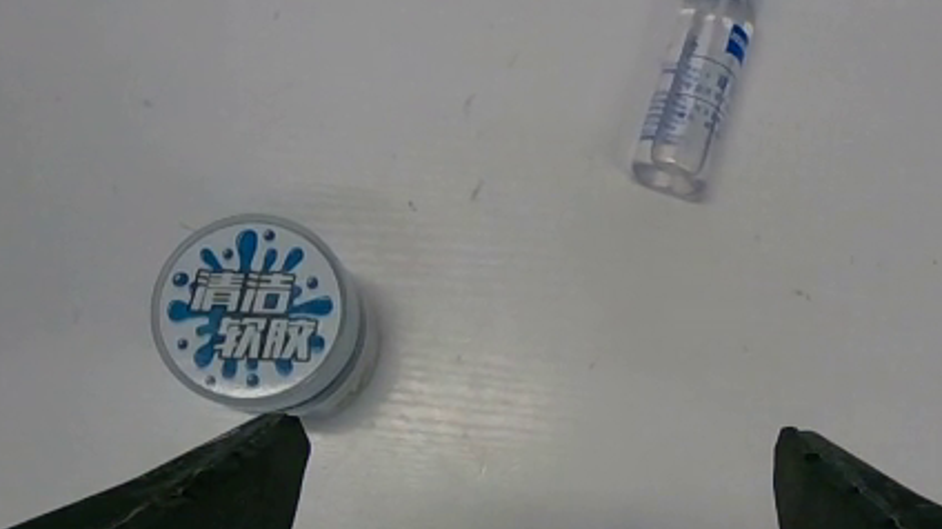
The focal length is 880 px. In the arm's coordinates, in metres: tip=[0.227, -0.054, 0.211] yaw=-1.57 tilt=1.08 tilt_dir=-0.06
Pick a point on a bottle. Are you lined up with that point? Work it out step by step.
Bottle: pixel (685, 123)
Where the gripper would land, going straight down: (502, 482)
Offset right in the picture ~ 0.069 m
Offset up in the picture ~ 0.140 m
Picture right, in the arm's axes = (cos(yaw), sin(yaw)) = (cos(-1.57), sin(-1.57)) = (0.001, -1.000)
Picture up, in the arm's axes = (-sin(yaw), cos(yaw)) = (1.000, 0.001)
Move = offset right * picture right + offset up * picture up = 0.069 * (0.001, -1.000) + 0.140 * (1.000, 0.001) = (0.140, -0.069) m
New position = tip + move = (0.227, -0.054) + (0.140, -0.069) = (0.367, -0.123) m
Distance to move = sqrt(0.140**2 + (-0.069)**2) = 0.156 m
Lined up (within 0.02 m)? 0.156 >= 0.02, so no
